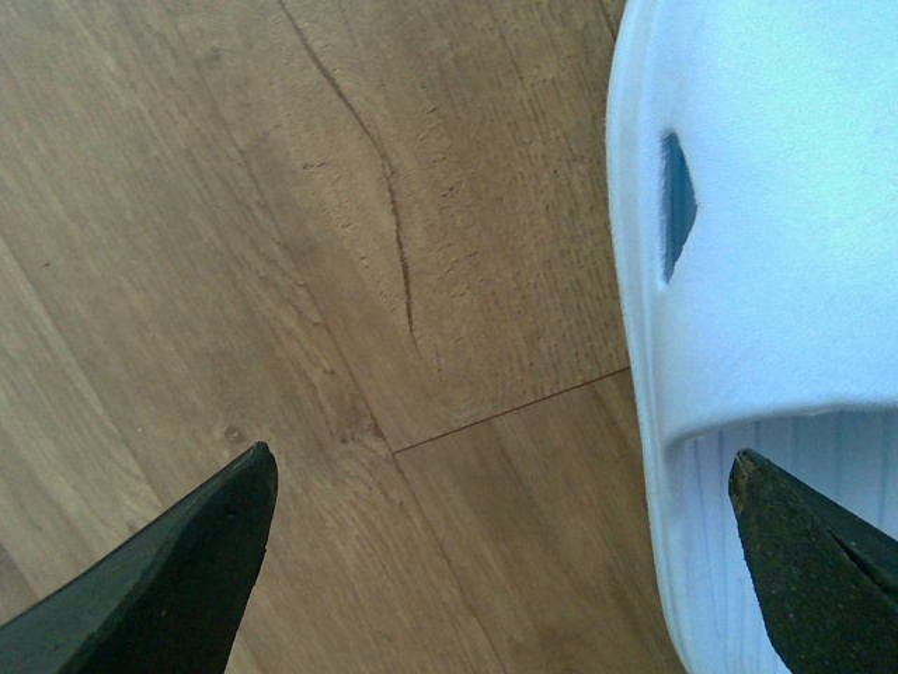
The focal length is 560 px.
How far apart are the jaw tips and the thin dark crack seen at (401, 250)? ~0.079 metres
